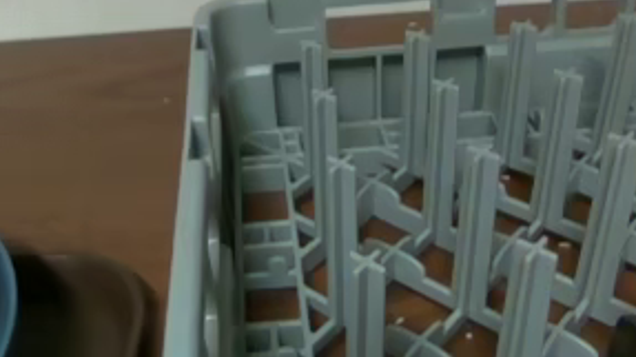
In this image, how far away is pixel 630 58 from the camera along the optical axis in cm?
40.4

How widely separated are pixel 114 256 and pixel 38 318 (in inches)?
2.11

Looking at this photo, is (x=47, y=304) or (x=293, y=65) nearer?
(x=47, y=304)

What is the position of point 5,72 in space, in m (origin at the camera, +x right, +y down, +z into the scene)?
(-0.250, -0.085, 0.547)

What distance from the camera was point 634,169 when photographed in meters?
0.293

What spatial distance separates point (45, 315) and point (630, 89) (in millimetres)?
322

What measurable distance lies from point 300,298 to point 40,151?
8.95 inches

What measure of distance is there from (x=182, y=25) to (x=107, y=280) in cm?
30.9

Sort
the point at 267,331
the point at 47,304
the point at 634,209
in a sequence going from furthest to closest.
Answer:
the point at 634,209
the point at 47,304
the point at 267,331

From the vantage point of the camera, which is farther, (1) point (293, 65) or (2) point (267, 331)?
(1) point (293, 65)

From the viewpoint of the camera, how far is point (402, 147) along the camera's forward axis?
1.357ft

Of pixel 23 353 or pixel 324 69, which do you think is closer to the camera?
pixel 23 353

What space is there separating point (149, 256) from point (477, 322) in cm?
16.2

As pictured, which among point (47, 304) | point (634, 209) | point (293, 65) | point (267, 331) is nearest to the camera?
point (267, 331)

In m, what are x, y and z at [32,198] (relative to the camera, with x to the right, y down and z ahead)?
(-0.169, 0.012, 0.410)

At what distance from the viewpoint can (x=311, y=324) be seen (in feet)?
1.031

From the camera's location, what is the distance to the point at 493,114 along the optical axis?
42.5 centimetres

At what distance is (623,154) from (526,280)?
74mm

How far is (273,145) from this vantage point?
0.423 metres

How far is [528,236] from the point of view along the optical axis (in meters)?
0.360

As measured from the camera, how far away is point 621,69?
0.406 meters

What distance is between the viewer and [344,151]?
1.385 ft

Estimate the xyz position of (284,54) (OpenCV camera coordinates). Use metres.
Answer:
(-0.020, -0.072, 0.409)
